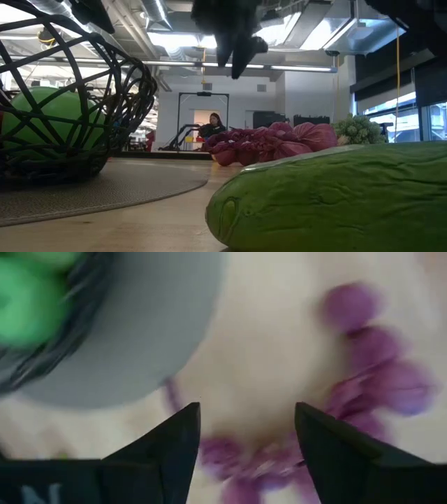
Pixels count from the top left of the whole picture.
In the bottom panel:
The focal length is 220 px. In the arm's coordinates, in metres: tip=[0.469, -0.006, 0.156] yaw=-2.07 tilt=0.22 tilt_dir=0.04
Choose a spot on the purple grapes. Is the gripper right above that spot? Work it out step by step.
Purple grapes: pixel (363, 385)
Going straight down, the gripper lands at: (248, 370)
Offset right in the image ≈ 0.104 m
Offset up in the image ≈ -0.005 m
Image right, in the arm's axes = (cos(yaw), sin(yaw)) = (cos(-2.07), sin(-2.07)) = (-0.479, -0.878)
Image up, in the arm's axes = (-sin(yaw), cos(yaw)) = (0.878, -0.479)
Move = offset right × image right + offset up × image up = 0.104 × (-0.479, -0.878) + (-0.005) × (0.878, -0.479) = (-0.054, -0.089) m
New position = tip + move = (0.469, -0.006) + (-0.054, -0.089) = (0.415, -0.095) m
Length of the move = √((-0.054)² + (-0.089)²) = 0.104 m
Lined up (within 0.02 m)? 0.104 ≥ 0.02, so no
